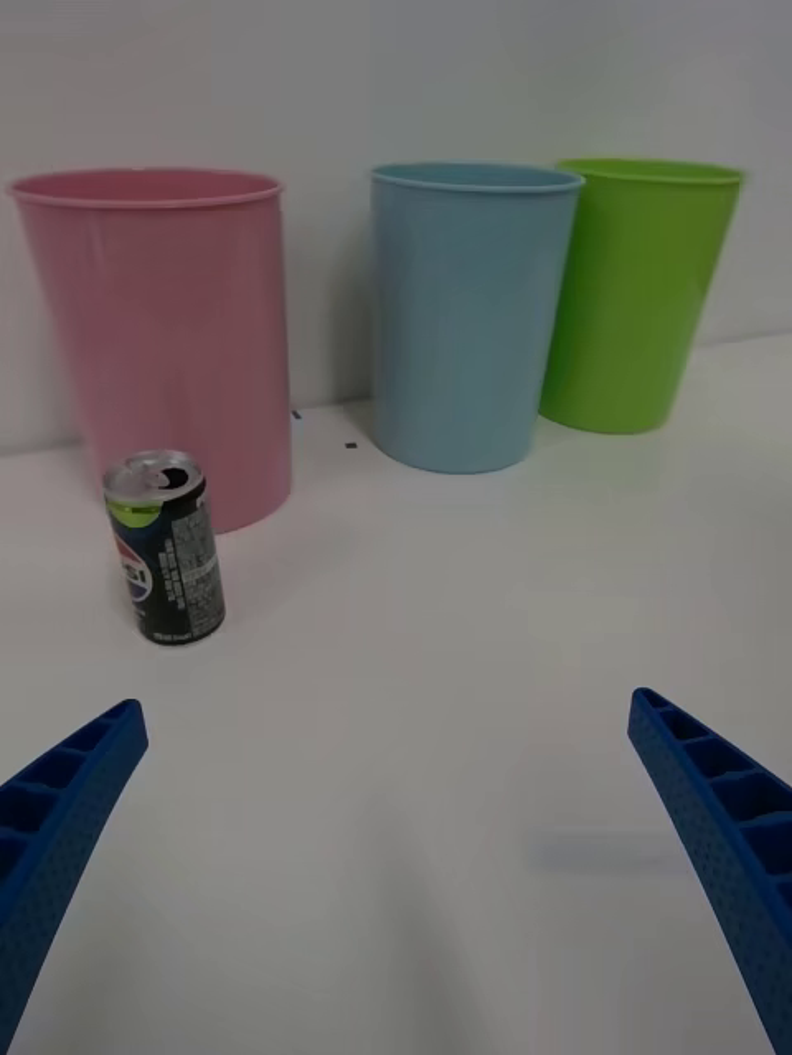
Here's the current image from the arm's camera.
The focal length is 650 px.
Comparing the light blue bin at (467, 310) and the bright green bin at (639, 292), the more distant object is the bright green bin.
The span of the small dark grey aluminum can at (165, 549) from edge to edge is 5 centimetres.
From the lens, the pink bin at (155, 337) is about 39 centimetres away.
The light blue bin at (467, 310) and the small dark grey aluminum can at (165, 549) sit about 28 centimetres from each other.
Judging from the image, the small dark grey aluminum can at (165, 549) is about 11 centimetres long.
